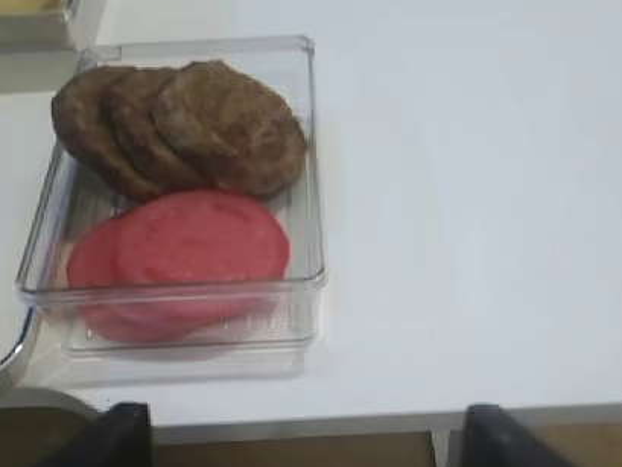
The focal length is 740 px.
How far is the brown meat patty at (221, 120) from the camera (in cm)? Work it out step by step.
True size ≈ 8.1 cm
Endpoints: (168, 82), (297, 174)
Apparent size = √((297 − 168)² + (174 − 82)²) = 158 px
Depth = focal length × true size ÷ apparent size = 740 × 8.1 ÷ 158 = 37.9 cm
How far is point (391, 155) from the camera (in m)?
0.44
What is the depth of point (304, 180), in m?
0.42
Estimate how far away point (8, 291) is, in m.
0.38
